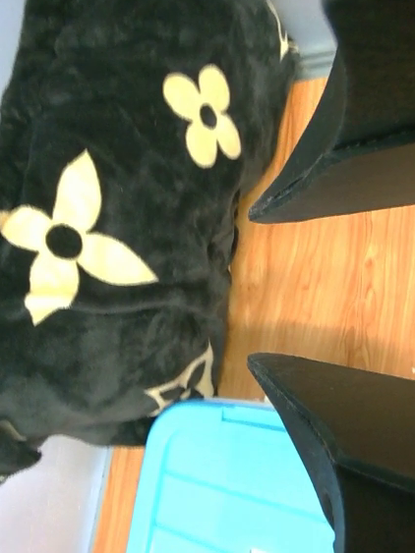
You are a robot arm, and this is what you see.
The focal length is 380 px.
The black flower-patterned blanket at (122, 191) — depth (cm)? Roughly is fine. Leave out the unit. 36
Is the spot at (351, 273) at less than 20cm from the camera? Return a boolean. False
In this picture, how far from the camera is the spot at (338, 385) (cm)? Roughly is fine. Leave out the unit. 11
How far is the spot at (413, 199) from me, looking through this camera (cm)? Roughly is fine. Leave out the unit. 10
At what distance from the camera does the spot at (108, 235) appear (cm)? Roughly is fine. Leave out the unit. 35
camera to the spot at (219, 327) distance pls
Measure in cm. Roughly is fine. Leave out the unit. 49
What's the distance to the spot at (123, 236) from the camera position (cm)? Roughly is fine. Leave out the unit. 36
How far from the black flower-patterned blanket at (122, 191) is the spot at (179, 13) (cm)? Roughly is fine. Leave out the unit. 19
